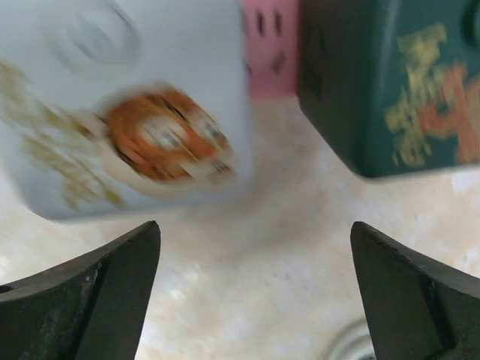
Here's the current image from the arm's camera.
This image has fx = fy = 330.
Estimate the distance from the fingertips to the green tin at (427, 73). 9.6 centimeters from the fingertips.
